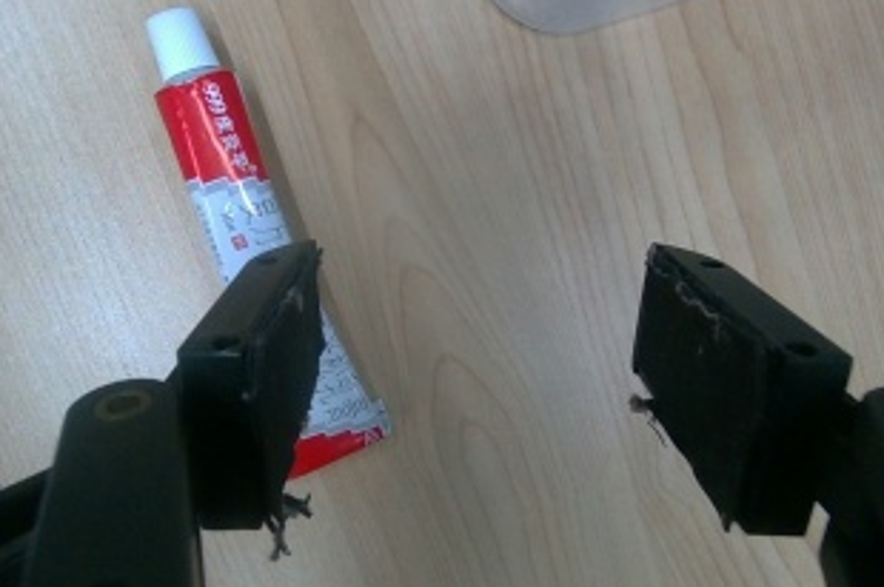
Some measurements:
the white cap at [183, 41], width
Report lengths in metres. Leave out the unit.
0.013

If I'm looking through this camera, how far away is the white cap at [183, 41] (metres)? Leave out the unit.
0.155

